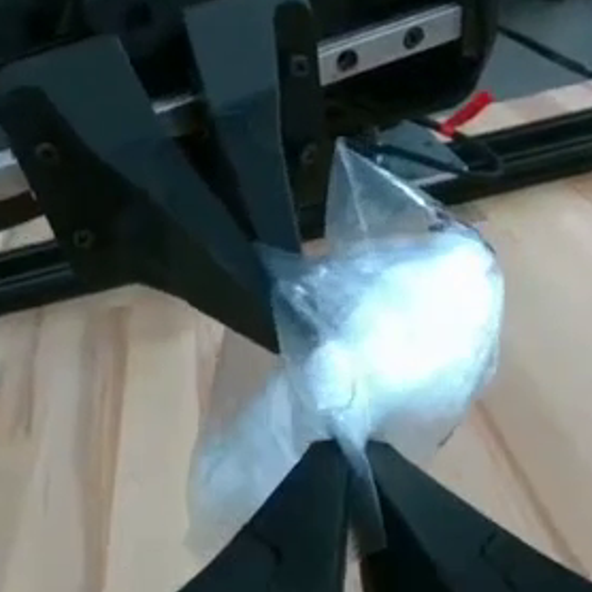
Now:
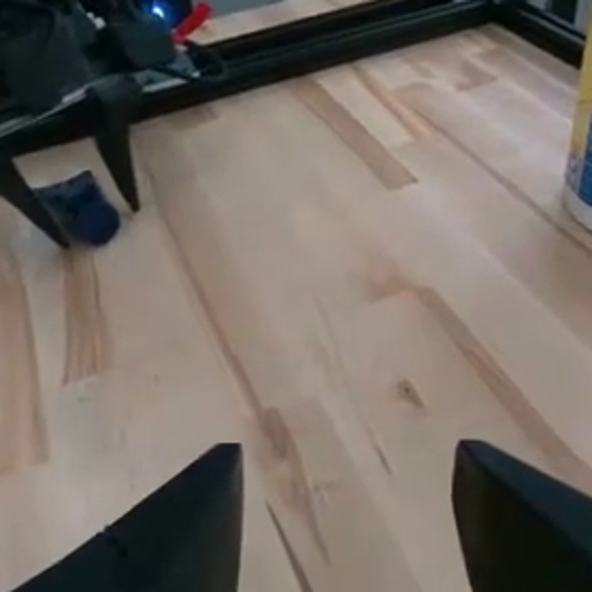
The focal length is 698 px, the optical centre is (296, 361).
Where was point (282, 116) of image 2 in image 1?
[569, 219]
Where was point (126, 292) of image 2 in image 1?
hidden
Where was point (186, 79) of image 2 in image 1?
[456, 174]
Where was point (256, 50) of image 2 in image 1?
[529, 144]
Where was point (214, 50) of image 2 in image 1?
[482, 142]
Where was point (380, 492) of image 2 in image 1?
out of view
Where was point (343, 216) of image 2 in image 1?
out of view
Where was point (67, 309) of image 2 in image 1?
hidden
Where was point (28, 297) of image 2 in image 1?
hidden
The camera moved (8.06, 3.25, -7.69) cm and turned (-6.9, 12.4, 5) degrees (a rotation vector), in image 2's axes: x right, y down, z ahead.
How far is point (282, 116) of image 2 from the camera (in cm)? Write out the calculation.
In image 1: (569, 219)
Lens distortion: small
Without the rotation = (569, 219) rotated by (6.9, -12.4, -5) degrees = (396, 123)
Disparity in x = 396 - 282 = 114 px
Pixels from centre = 396 - 296 = 100 px
Depth = (focal length · move right - pixels from centre · move ahead) / disparity = (698 · 8.06 - 100 · (-7.69)) / 114 = (5625.88 - (-769)) / 114 = 6394.88 / 114 = 56.1 cm
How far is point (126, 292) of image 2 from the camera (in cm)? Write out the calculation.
In image 1: hidden, so can't triangulate
Depth by eye ≈ 41.8 cm
